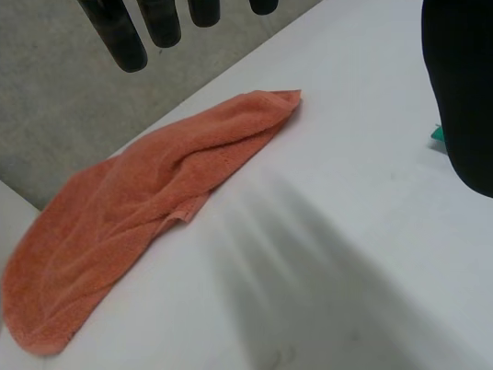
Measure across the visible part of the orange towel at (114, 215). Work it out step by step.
True size ≈ 33.7 cm
Opposite edges: (6, 324), (232, 97)
Size in pixels = √((232 − 6)² + (324 − 97)²) = 320 px
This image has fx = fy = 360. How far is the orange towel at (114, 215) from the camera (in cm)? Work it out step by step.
Depth = focal length × true size / size in pixels = 360 × 33.7 / 320 = 37.9 cm
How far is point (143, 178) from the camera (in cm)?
40.8
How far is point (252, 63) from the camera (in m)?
0.67
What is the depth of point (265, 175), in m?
0.36
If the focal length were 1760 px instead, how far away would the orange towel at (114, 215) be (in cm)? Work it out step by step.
Depth = focal length × true size / size in pixels = 1760 × 33.7 / 320 = 185.4 cm
